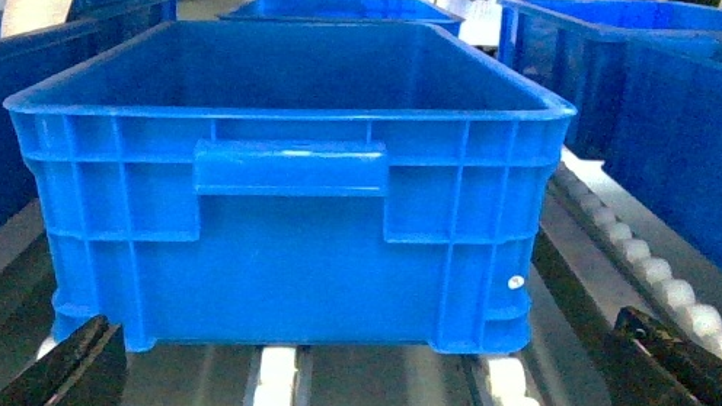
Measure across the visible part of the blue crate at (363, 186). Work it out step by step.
Actual size ≈ 29.3 cm
Endpoints: (37, 184), (544, 188)
Size in pixels = √((544 − 37)² + (188 − 184)²) = 507 px
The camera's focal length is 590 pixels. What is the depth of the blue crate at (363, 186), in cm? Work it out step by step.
Distance = focal length × actual size ÷ size in pixels = 590 × 29.3 ÷ 507 = 34.1 cm
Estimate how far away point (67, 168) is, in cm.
33.2
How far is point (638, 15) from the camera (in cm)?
111.2
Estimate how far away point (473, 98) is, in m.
0.504
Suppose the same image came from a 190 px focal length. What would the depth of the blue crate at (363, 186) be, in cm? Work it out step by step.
Distance = focal length × actual size ÷ size in pixels = 190 × 29.3 ÷ 507 = 11.0 cm
